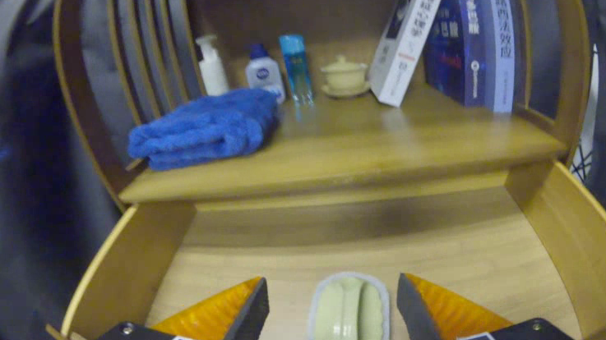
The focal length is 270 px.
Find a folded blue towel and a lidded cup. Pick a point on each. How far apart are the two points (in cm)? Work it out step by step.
Folded blue towel: pixel (205, 129), depth ≈ 26.2 cm
Lidded cup: pixel (345, 74), depth ≈ 41.6 cm
Gap in the image plane ≈ 20.9 cm
Depth gap = 41.6 - 26.2 = 15.4 cm
Straight-line distance = sqrt(gap in the image plane^2 + depth gap^2) = sqrt(20.9^2 + 15.4^2) = 26.0 cm
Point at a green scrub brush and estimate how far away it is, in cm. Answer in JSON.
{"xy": [349, 326], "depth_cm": 19.9}
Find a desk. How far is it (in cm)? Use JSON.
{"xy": [378, 152], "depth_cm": 26.7}
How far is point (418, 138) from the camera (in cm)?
28.7
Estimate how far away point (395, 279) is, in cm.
26.4
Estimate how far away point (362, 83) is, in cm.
43.4
